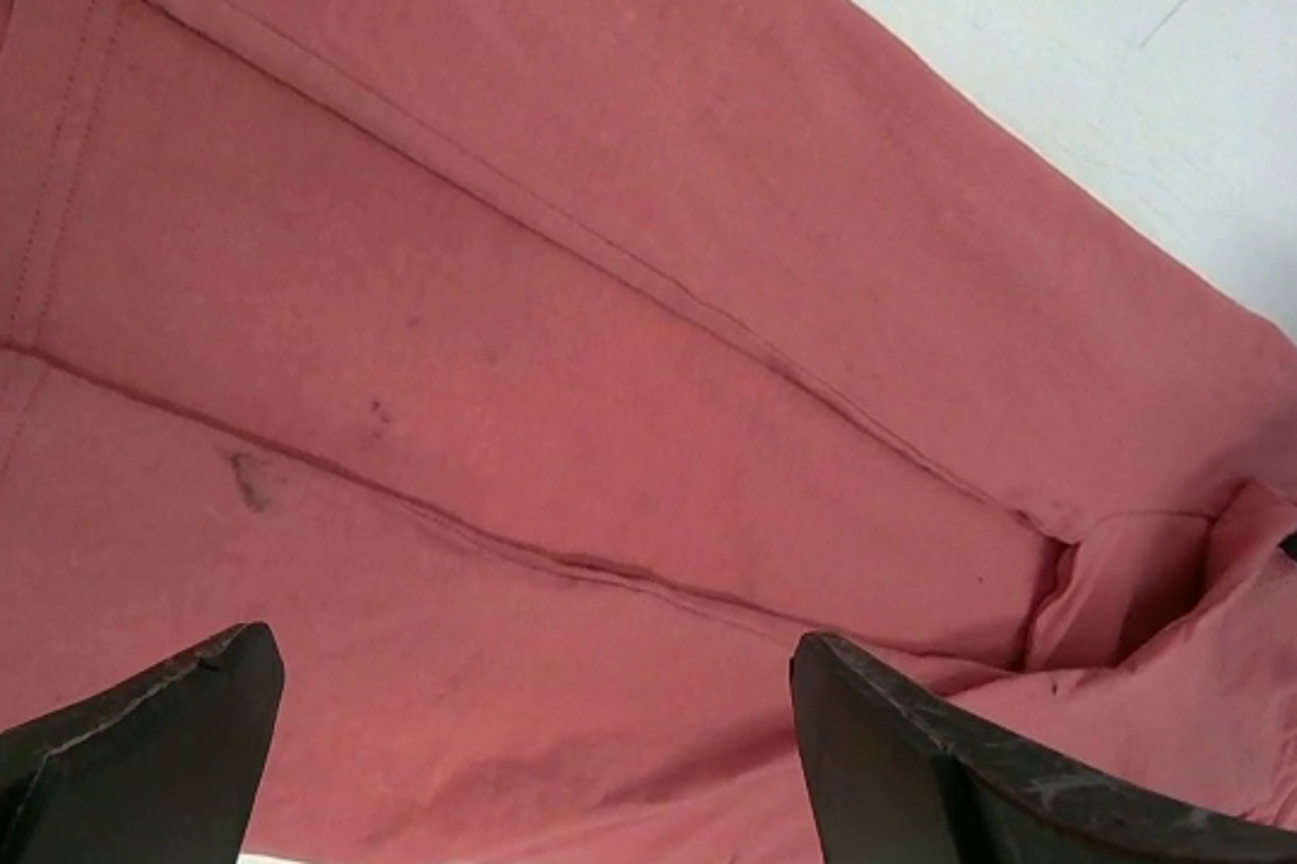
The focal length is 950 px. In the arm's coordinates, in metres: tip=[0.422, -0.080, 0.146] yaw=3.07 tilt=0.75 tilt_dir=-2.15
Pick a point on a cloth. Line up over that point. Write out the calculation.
Cloth: at (552, 338)
Where the gripper would land: (365, 507)
Offset right in the image ≈ 0.055 m
Offset up in the image ≈ 0.044 m
Image right, in the arm's axes = (cos(yaw), sin(yaw)) = (cos(3.07), sin(3.07)) = (-0.997, 0.072)
Image up, in the arm's axes = (-sin(yaw), cos(yaw)) = (-0.072, -0.997)
Move = offset right * image right + offset up * image up = 0.055 * (-0.997, 0.072) + 0.044 * (-0.072, -0.997) = (-0.058, -0.040) m
Goal = tip + move = (0.422, -0.080) + (-0.058, -0.040) = (0.364, -0.120) m
Distance to move = sqrt((-0.058)^2 + (-0.040)^2) = 0.070 m
Lined up to begin with (within 0.02 m)? 0.070 >= 0.02, so no
